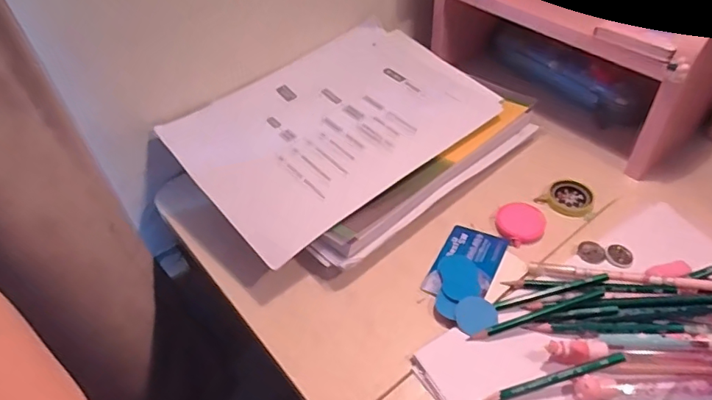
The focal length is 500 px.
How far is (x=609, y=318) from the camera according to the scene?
399 mm

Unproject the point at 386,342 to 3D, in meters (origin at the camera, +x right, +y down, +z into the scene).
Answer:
(0.025, 0.117, 0.413)

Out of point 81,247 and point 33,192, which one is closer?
point 33,192

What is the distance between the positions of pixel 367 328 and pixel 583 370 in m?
0.167

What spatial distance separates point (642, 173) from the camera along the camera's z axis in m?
0.525

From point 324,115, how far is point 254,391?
2.002 ft

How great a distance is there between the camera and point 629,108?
1.900 feet

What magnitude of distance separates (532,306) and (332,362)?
170mm

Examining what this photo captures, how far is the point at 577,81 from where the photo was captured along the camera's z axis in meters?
0.611

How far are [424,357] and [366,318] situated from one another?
0.062 meters

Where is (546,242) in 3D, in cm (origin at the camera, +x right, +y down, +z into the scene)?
(17.9, 4.0, 47.5)

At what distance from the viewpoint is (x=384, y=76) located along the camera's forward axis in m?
0.580

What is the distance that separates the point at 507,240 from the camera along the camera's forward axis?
1.567 feet

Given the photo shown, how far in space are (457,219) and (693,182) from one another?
262 mm

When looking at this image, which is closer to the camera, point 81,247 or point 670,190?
point 81,247

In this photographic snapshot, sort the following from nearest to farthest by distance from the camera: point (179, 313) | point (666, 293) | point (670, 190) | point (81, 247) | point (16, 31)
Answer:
point (16, 31)
point (666, 293)
point (81, 247)
point (670, 190)
point (179, 313)

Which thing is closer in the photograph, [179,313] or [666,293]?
[666,293]

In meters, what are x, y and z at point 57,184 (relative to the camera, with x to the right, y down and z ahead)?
(-0.255, -0.014, 0.431)

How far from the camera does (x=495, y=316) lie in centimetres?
41.2

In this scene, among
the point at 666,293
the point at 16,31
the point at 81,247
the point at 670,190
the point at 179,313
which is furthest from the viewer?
the point at 179,313

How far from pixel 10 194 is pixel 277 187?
21.2 cm

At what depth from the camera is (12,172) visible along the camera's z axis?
15.34 inches

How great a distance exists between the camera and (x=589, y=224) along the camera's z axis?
1.592ft
